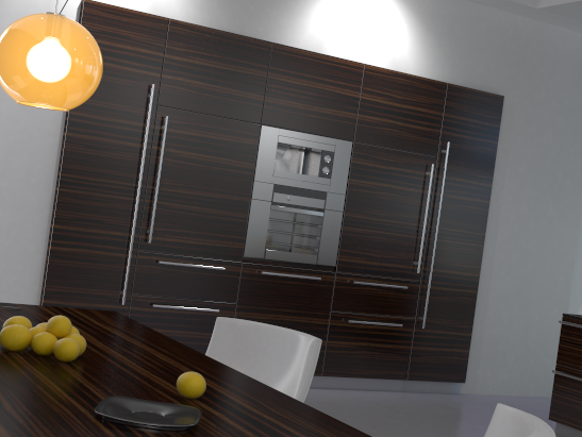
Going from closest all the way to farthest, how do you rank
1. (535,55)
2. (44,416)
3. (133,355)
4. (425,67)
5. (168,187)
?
(44,416)
(133,355)
(168,187)
(425,67)
(535,55)

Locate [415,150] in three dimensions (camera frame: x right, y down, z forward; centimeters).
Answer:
(98, -54, 745)

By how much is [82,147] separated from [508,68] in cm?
372

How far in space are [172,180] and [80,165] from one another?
0.66 metres

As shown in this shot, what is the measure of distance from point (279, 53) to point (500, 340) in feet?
10.4

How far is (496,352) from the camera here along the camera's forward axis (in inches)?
318

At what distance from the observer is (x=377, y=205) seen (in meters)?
7.31

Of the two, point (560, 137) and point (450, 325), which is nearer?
point (450, 325)

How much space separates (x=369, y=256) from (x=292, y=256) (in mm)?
687

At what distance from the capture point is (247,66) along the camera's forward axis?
6.69 m

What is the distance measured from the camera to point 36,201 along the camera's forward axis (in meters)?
6.09

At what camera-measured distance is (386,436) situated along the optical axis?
5892 millimetres

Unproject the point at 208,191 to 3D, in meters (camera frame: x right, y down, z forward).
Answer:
(-0.58, -0.19, 6.61)

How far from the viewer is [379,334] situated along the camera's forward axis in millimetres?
7405

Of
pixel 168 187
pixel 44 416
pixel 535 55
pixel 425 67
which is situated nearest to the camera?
pixel 44 416

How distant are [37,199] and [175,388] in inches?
153

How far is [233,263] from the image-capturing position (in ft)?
22.1

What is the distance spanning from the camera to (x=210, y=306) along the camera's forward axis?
21.9ft

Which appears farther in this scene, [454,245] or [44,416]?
[454,245]

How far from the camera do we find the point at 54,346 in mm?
2636

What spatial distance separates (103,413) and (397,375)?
5686mm

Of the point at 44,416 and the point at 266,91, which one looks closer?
the point at 44,416

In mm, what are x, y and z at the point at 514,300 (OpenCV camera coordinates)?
(1909, 700, 8141)
